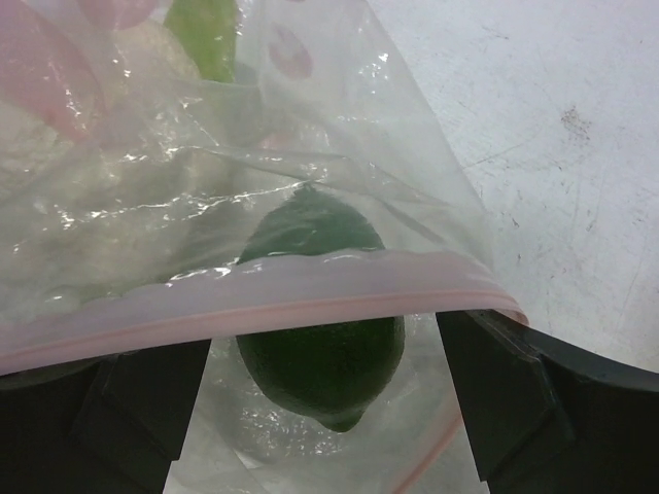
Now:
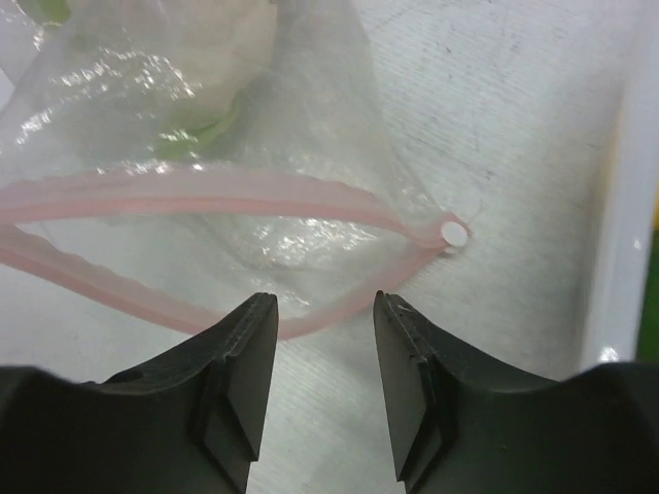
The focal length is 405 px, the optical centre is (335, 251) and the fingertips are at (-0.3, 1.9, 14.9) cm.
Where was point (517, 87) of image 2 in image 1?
[596, 277]
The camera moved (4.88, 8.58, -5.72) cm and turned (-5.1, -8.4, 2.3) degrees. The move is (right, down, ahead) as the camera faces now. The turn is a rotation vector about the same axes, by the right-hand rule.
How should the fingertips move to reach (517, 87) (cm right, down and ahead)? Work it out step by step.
Match in image 1: (596, 277)
Lens distortion: small
Without the rotation = (596, 277) rotated by (5.1, 8.4, -2.3) degrees = (690, 229)
Disparity in x = 690 − 517 = 173 px
Pixels from centre = 690 − 335 = 355 px
Depth = (focal length × move right − pixels from centre × move ahead) ÷ disparity = (405 × 4.88 − 355 × (-5.72)) ÷ 173 = (1976.4 − (-2030.6)) ÷ 173 = 4007 ÷ 173 = 23.2 cm
Right of the camera = (x − centre x) × depth ÷ focal length = (517 − 335) × 23.2 ÷ 405 = 10.4 cm
Down from the camera = (y − centre y) × depth ÷ focal length = (87 − 251) × 23.2 ÷ 405 = -9.4 cm
Offset = (right, down, depth) − fingertips = (10.4, -9.4, 23.2) − (-0.3, 1.9, 14.9) = (10.7, -11.3, 8.3) cm
Between the fingers? no
